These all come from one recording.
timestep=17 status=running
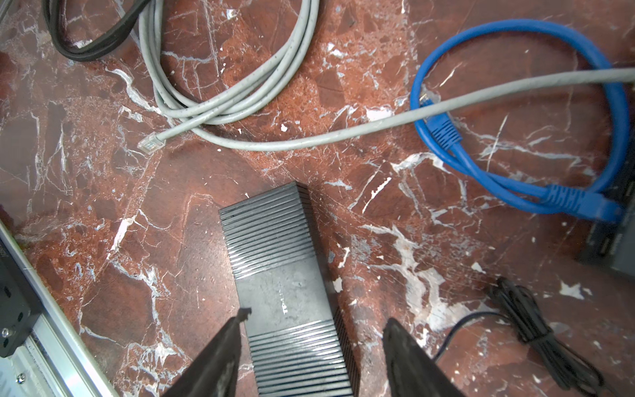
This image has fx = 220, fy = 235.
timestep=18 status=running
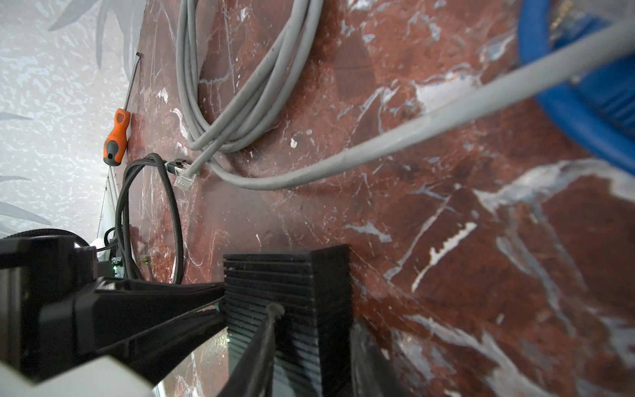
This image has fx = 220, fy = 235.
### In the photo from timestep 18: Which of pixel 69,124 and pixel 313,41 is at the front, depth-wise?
pixel 313,41

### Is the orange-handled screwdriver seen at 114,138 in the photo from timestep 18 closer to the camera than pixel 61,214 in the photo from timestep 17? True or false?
false

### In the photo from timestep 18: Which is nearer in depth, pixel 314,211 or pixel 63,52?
pixel 314,211

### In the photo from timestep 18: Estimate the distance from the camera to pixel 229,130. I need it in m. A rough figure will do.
around 0.15 m

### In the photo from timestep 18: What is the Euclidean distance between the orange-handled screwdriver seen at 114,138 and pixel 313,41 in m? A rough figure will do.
around 0.46 m

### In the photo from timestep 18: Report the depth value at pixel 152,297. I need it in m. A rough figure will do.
around 0.11 m

